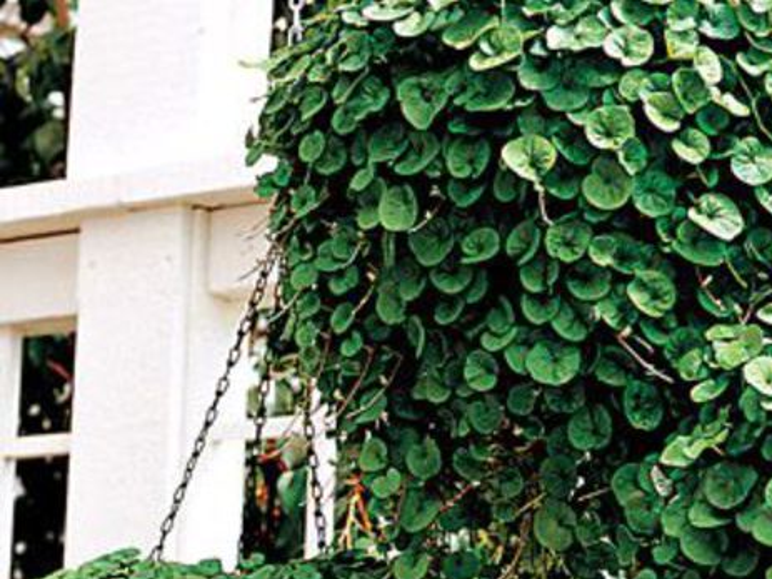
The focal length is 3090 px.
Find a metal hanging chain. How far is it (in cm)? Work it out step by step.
Position in the image: (219, 396)
Edge pixels: (152, 559), (275, 246)
Size in pixels = √((275 - 152)² + (559 - 246)²) = 336 px
Physical size ≈ 23.4 cm
Distance from the camera = focal length · physical size / size in pixels = 3090 · 23.4 / 336 = 215.2 cm
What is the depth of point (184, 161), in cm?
245.2
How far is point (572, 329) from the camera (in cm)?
185.0
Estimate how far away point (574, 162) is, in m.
1.852
